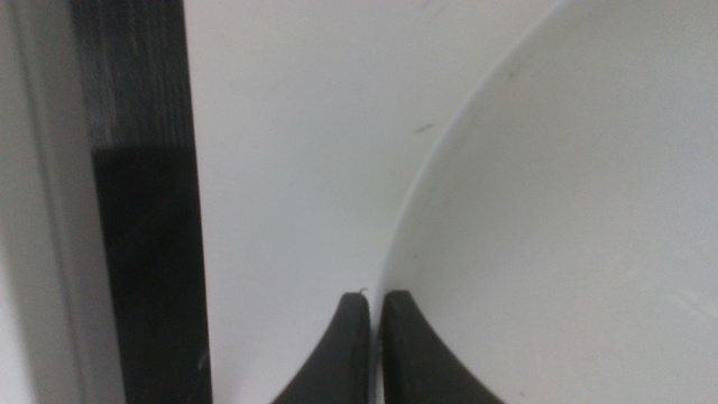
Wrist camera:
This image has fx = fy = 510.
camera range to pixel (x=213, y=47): 5.3 in
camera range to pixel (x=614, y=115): 5.3 in
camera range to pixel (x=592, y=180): 5.5 in
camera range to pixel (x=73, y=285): 6.8 in
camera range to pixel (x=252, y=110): 5.5 in
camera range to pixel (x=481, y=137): 5.4 in
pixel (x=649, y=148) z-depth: 5.5 in
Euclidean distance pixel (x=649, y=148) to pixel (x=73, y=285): 7.3 in
